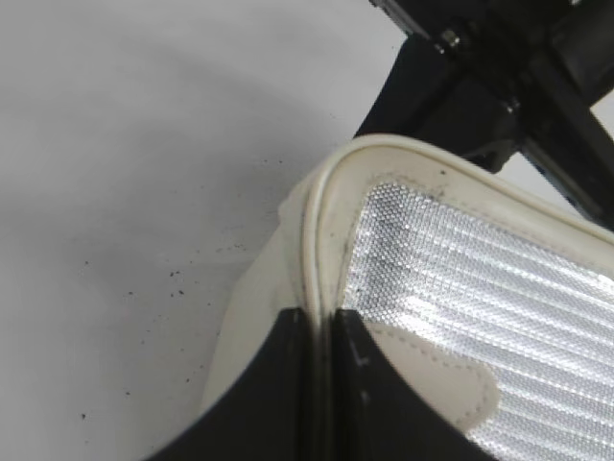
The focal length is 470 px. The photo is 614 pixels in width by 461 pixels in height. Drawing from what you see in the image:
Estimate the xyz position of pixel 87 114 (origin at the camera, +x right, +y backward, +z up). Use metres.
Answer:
(-0.123, -0.267, 0.056)

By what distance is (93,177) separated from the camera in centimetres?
25.7

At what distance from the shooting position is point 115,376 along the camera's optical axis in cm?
22.8

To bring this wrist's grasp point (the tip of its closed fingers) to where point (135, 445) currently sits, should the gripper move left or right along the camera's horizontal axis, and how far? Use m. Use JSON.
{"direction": "left", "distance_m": 0.082}

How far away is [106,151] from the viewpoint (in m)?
0.263

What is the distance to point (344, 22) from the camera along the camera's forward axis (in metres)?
0.339

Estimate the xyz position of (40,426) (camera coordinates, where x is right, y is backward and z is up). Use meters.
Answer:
(-0.120, -0.214, -0.095)

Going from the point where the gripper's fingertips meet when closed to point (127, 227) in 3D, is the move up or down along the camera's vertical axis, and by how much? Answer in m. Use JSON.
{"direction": "up", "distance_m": 0.029}

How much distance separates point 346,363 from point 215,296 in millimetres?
173

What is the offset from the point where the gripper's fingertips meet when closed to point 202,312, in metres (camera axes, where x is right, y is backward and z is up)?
(-0.057, -0.129, -0.016)

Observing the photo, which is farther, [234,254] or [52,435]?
[234,254]

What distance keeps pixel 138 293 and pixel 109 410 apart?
5.5 centimetres

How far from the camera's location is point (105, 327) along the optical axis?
234 mm

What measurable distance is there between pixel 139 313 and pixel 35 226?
0.068 meters

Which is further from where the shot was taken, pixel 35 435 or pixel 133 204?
pixel 133 204

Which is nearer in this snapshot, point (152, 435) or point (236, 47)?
point (152, 435)

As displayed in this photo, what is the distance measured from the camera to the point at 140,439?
22.3cm

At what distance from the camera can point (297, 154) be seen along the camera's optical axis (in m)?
0.295

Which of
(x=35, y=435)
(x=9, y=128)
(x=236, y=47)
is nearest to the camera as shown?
(x=35, y=435)

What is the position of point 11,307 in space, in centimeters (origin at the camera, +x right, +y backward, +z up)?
(-14.0, -22.6, -4.4)

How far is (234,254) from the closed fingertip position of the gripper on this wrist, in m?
0.150

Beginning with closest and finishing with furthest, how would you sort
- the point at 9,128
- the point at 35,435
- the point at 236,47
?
the point at 35,435 < the point at 9,128 < the point at 236,47

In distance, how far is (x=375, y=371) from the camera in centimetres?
8.7

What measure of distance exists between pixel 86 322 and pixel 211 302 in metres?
0.060

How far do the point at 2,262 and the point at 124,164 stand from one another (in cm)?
7.6

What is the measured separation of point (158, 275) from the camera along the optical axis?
24.9 cm

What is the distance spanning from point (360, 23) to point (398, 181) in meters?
0.243
